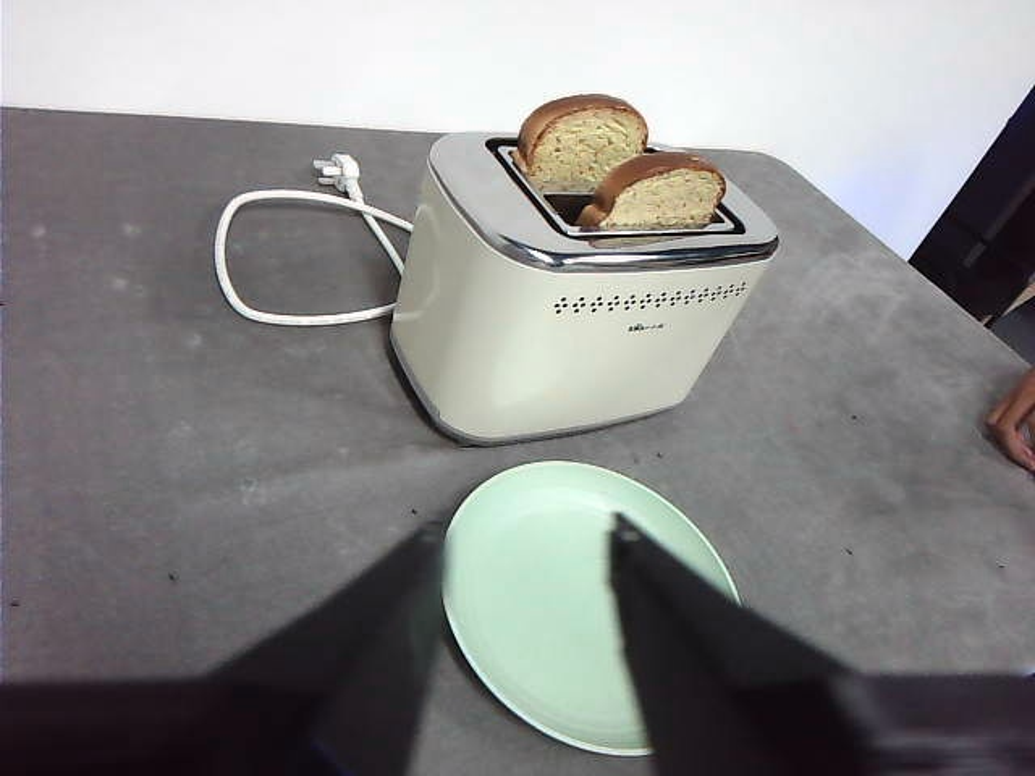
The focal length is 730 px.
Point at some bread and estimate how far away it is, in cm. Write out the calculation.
Pixel: (579, 136)
Edge pixels: (529, 176), (625, 102)
Span in the image = √((625 - 529)² + (176 - 102)²) = 121 px
Actual span ≈ 8.5 cm
Depth = focal length × actual span / span in the image = 730 × 8.5 / 121 = 51.3 cm
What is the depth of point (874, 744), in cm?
5.1
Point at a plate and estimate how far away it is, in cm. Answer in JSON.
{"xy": [526, 590], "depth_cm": 46.2}
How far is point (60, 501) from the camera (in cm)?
41.8
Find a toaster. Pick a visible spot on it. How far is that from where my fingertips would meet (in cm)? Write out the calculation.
Where the fingertips would meet: pixel (529, 536), depth ≈ 13.3 cm
Toaster: pixel (540, 324), depth ≈ 45.1 cm
Forward = object depth - fingertip depth = 45.1 - 13.3 = 31.8 cm
Right of the fingertips ≈ 0.7 cm
Down from the fingertips ≈ -6.7 cm
Straight-line distance = √(forward² + right² + down²) = √(31.8² + 0.7² + (-6.7)²) = 32.5 cm
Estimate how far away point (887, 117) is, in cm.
133.1
